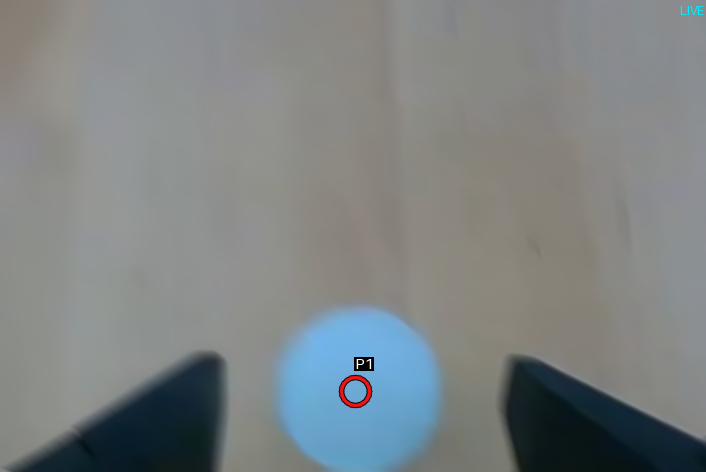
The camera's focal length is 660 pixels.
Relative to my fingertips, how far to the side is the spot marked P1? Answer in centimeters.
0.3 cm left
